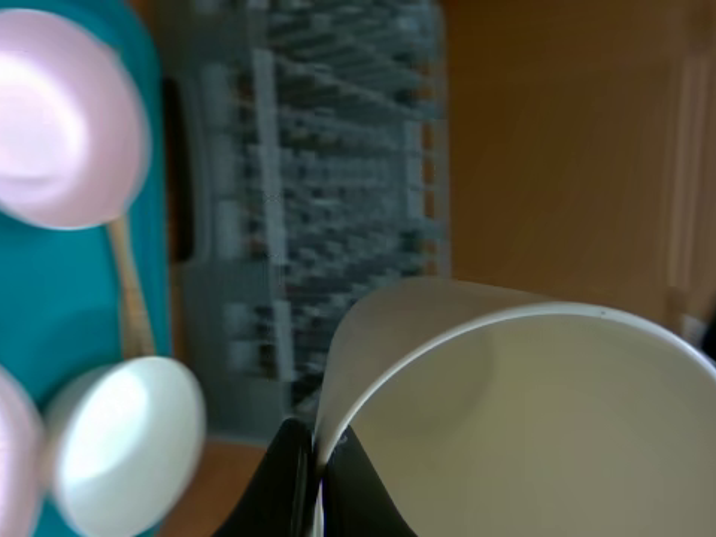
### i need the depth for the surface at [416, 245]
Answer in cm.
Somewhere near 81.2 cm.

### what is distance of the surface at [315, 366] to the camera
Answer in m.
It's 0.542 m away.

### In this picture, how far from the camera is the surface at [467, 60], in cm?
93.5 cm from the camera.

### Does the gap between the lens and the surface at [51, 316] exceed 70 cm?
no

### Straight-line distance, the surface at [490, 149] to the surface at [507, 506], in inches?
Roughly 34.2 in in a straight line.

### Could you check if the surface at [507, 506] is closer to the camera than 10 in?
yes

